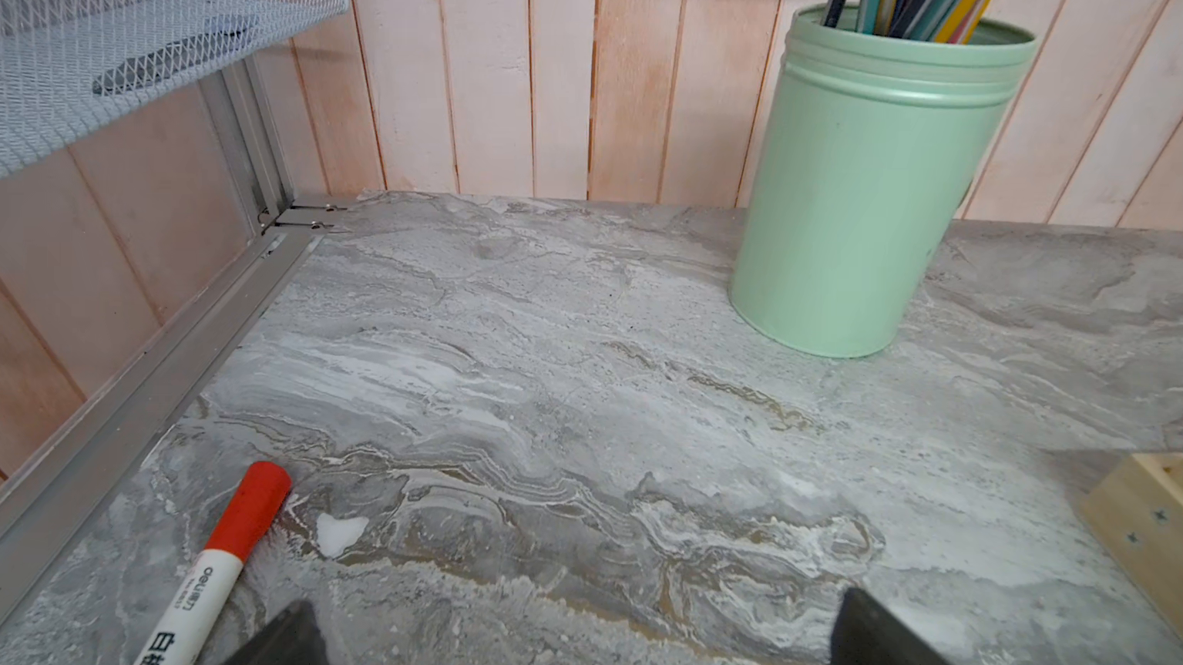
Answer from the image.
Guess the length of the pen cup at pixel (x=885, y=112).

around 153 millimeters

